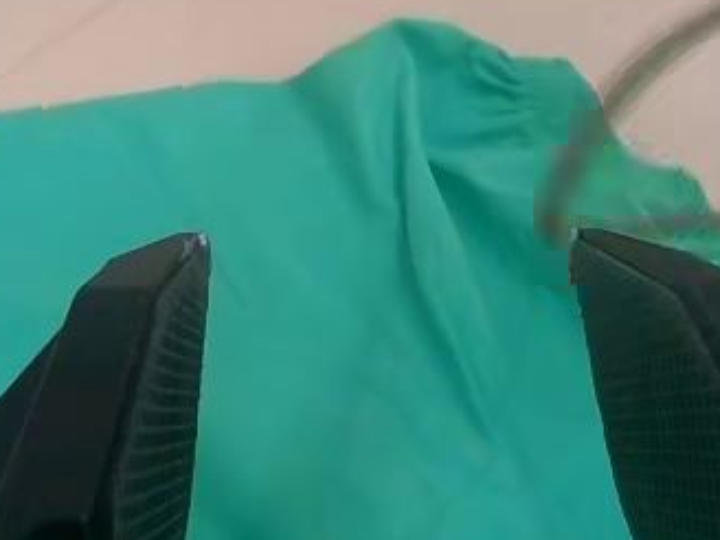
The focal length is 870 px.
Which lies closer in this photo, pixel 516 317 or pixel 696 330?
pixel 696 330

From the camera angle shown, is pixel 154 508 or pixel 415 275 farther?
pixel 415 275

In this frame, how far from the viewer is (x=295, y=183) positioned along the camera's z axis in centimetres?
28.9

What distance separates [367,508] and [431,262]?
3.17 inches

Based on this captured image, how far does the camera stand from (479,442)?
0.237 m

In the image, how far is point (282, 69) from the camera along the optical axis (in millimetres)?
358

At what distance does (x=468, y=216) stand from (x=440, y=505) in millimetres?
103

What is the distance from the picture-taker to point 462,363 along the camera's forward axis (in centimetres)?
24.8

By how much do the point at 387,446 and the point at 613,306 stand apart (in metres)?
0.144

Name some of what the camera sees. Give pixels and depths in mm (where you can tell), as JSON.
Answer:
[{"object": "hanger", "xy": [653, 73]}, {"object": "shorts", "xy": [345, 225], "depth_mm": 280}]

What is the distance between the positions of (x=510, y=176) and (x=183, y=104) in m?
0.118

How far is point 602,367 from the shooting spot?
97mm

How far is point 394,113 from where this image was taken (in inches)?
12.00

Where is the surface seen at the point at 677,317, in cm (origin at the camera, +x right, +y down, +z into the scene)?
(2.8, 0.4, 7.7)

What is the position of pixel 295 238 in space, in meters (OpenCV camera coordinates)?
(-0.020, -0.010, 0.272)

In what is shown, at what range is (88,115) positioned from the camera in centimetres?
28.4

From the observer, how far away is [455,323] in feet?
0.842

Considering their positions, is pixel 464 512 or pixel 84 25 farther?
pixel 84 25
